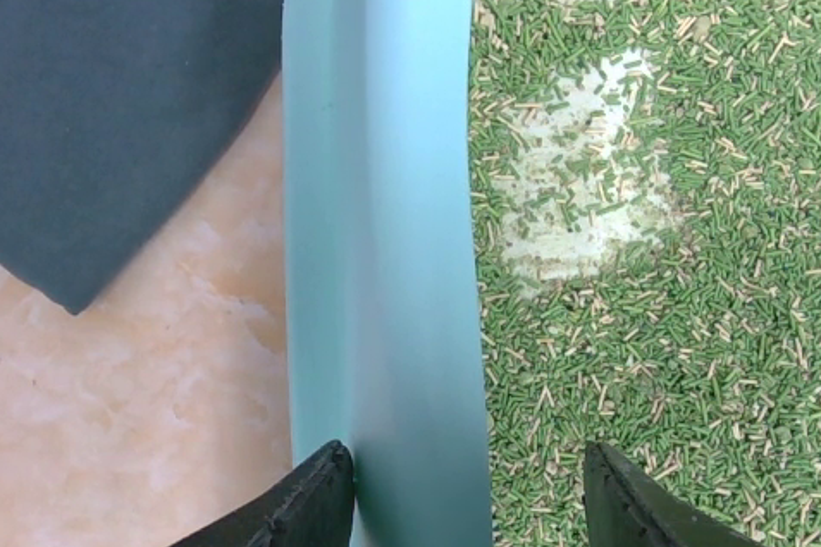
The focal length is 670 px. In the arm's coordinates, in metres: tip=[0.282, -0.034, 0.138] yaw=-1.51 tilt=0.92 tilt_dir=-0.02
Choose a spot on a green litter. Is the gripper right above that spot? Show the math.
Green litter: at (742, 188)
Where the gripper would land: (470, 460)
Offset right in the image ≈ 0.122 m
Offset up in the image ≈ 0.101 m
Image right, in the arm's axes = (cos(yaw), sin(yaw)) = (cos(-1.51), sin(-1.51)) = (0.061, -0.998)
Image up, in the arm's axes = (-sin(yaw), cos(yaw)) = (0.998, 0.061)
Move = offset right × image right + offset up × image up = 0.122 × (0.061, -0.998) + 0.101 × (0.998, 0.061) = (0.108, -0.116) m
New position = tip + move = (0.282, -0.034) + (0.108, -0.116) = (0.390, -0.150) m
Length of the move = √(0.108² + (-0.116)²) = 0.158 m
Lined up (within 0.02 m)? 0.158 ≥ 0.02, so no
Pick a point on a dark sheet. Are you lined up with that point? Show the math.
Dark sheet: at (81, 90)
Where the gripper would land: (470, 460)
Offset right in the image ≈ -0.126 m
Offset up in the image ≈ 0.122 m
Image right, in the arm's axes = (cos(yaw), sin(yaw)) = (cos(-1.51), sin(-1.51)) = (0.061, -0.998)
Image up, in the arm's axes = (-sin(yaw), cos(yaw)) = (0.998, 0.061)
Move = offset right × image right + offset up × image up = -0.126 × (0.061, -0.998) + 0.122 × (0.998, 0.061) = (0.114, 0.133) m
New position = tip + move = (0.282, -0.034) + (0.114, 0.133) = (0.396, 0.099) m
Length of the move = √(0.114² + 0.133²) = 0.175 m
Lined up (within 0.02 m)? 0.175 ≥ 0.02, so no
